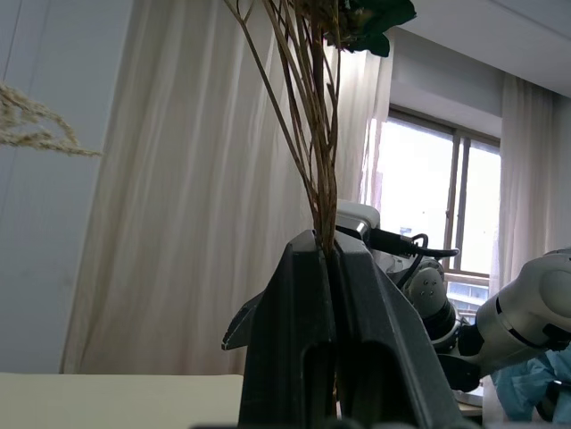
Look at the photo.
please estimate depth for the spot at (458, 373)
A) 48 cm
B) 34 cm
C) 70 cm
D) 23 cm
B

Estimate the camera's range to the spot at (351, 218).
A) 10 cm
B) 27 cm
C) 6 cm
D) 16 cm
B

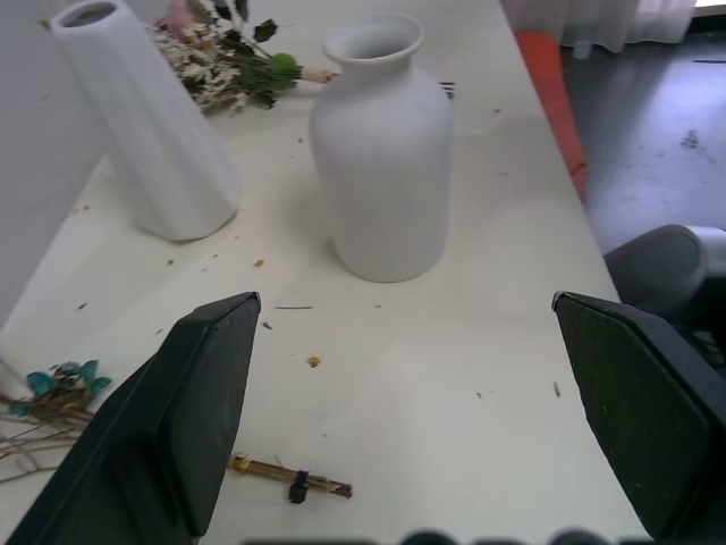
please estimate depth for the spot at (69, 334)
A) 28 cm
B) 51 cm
A

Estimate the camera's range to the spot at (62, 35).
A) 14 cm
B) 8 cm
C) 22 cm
C

